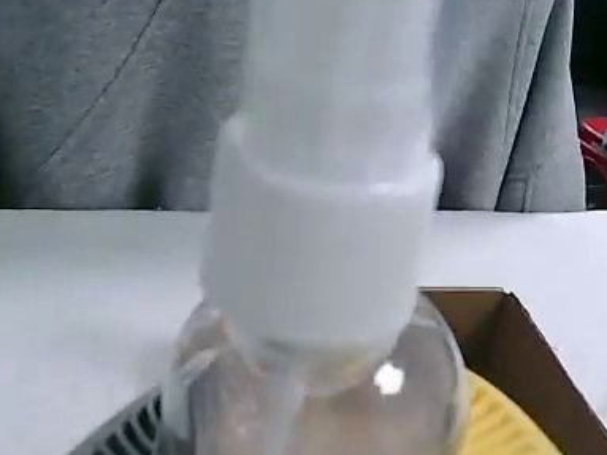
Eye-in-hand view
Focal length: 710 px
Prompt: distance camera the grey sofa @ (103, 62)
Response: Around 0.464 metres.

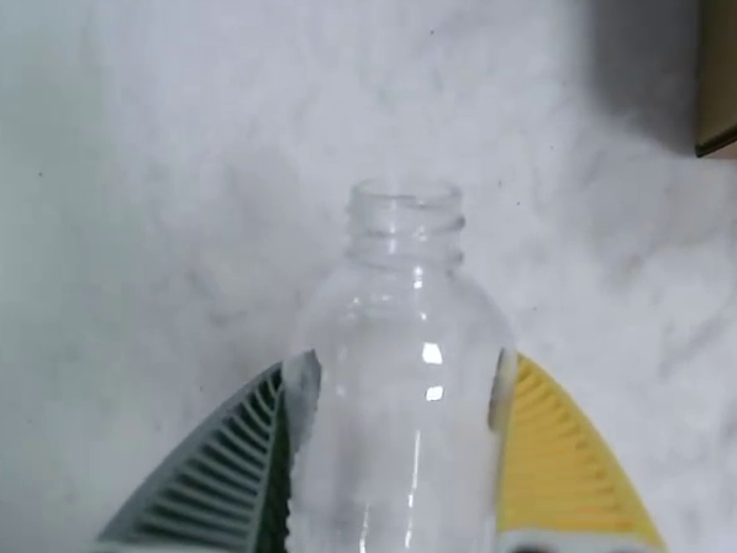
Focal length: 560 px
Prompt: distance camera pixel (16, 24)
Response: Around 0.195 metres.

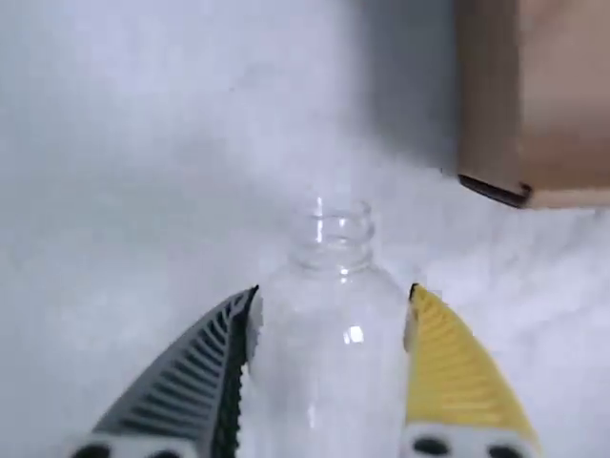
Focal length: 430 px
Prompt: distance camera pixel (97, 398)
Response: Around 0.177 metres.

